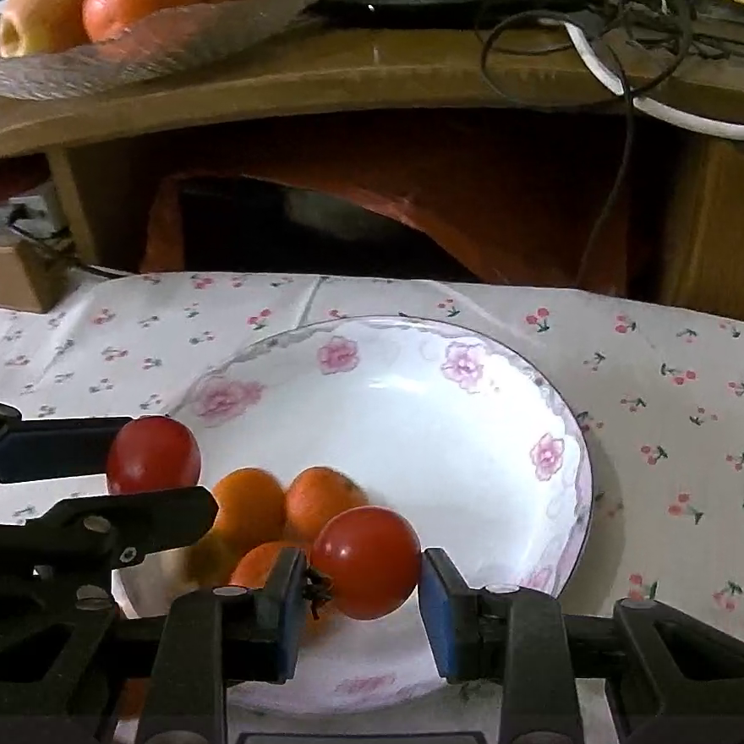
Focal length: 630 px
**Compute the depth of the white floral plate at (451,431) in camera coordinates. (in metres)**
0.267 m

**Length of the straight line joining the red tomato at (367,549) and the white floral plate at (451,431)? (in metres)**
0.138 m

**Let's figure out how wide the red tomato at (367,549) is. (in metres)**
0.022 m

